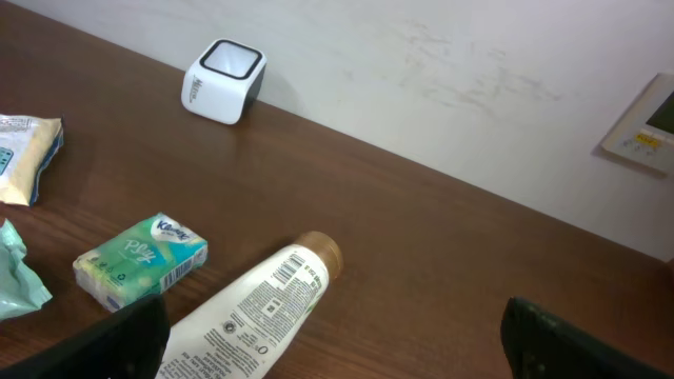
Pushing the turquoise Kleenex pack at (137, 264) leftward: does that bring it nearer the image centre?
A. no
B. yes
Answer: A. no
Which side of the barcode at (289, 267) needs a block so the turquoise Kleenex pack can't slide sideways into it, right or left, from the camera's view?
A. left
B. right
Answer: A. left
